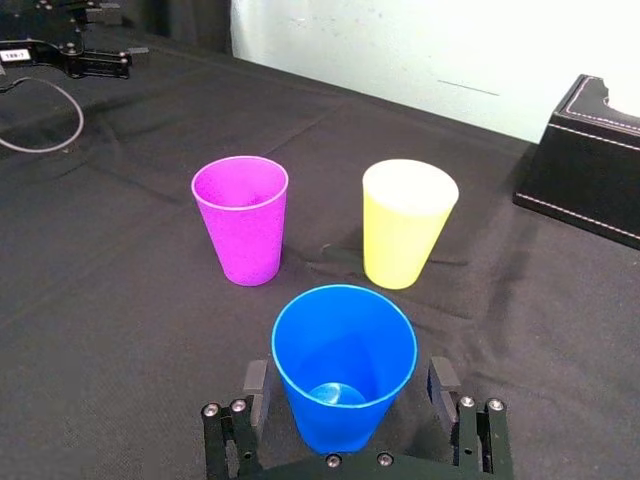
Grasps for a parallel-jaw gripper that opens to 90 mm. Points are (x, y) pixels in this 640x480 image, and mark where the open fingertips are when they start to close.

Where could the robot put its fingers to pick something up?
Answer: [[183, 222], [303, 208]]

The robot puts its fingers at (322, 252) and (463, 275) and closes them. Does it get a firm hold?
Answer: No

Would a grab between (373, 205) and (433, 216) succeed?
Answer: No

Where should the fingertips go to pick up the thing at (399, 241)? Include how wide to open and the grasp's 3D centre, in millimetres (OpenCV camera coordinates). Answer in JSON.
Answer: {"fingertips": [[344, 207], [463, 231]], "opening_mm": 85, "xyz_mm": [56, -19, 281]}

